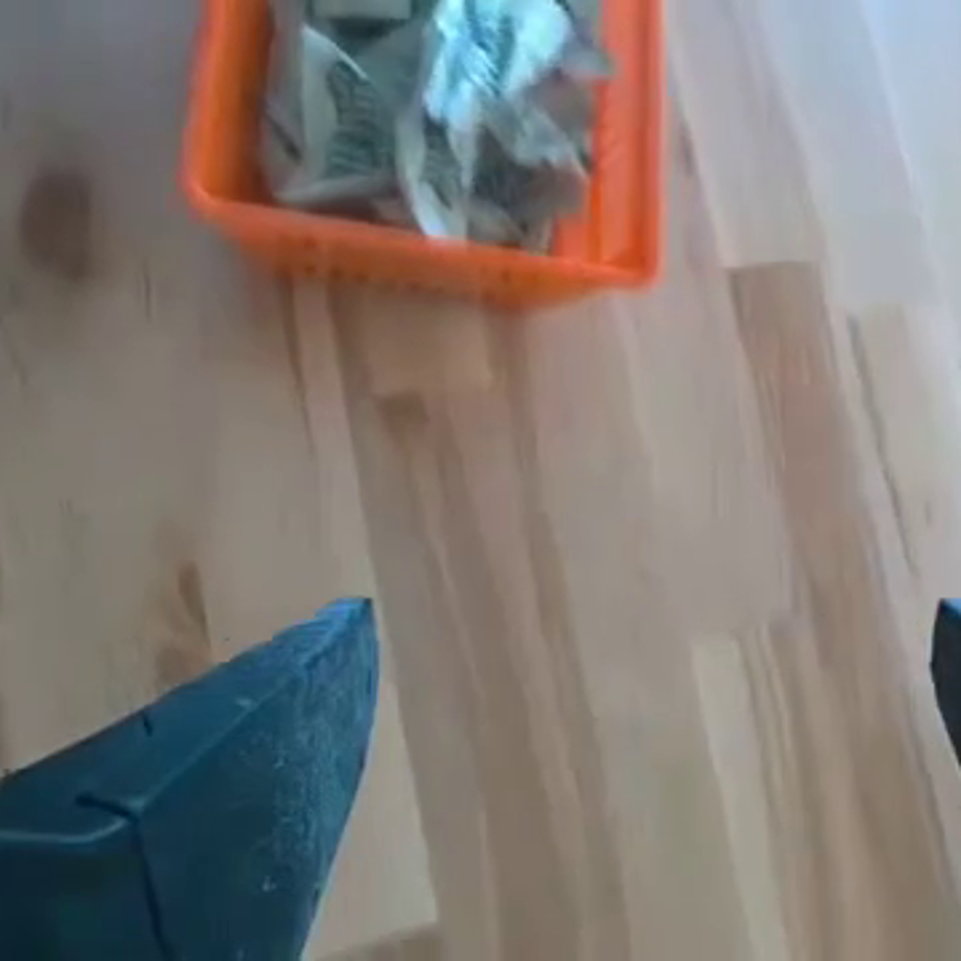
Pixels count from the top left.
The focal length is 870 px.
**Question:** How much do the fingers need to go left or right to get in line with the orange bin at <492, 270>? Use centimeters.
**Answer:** 3.3 left

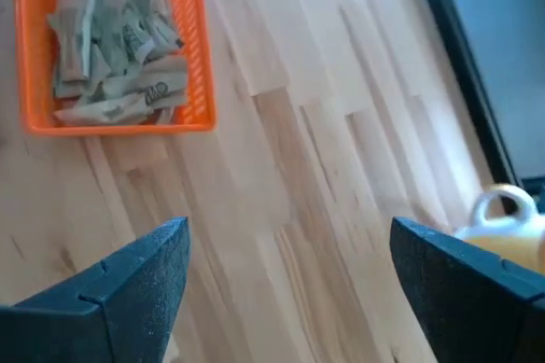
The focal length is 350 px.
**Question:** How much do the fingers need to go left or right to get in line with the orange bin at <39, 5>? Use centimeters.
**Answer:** 15.9 left

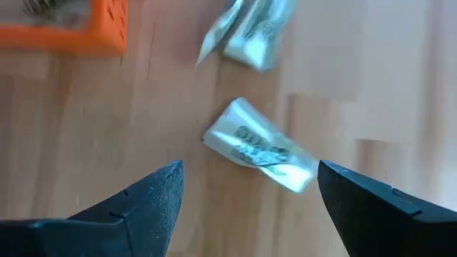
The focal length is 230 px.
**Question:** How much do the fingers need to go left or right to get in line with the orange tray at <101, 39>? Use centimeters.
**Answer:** 6.3 left

